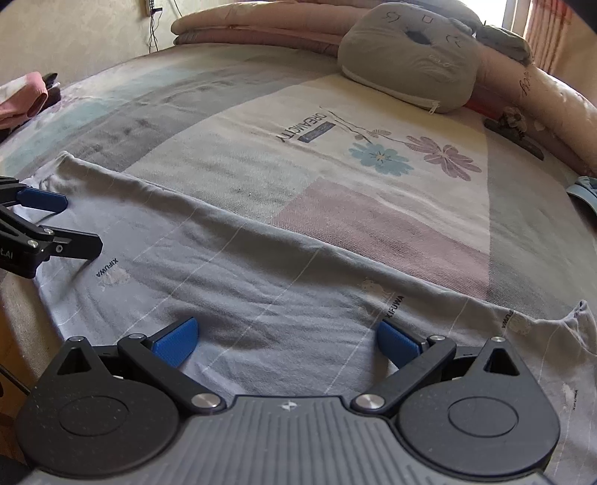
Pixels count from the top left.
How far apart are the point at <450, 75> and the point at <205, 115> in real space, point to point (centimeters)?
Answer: 45.8 cm
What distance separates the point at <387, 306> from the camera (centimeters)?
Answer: 15.5 cm
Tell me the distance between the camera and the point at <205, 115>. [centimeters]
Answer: 32.1 cm
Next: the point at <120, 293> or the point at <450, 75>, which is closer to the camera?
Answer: The point at <120, 293>
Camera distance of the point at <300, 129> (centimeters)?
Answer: 30.7 cm
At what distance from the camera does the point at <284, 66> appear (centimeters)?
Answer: 52.7 cm
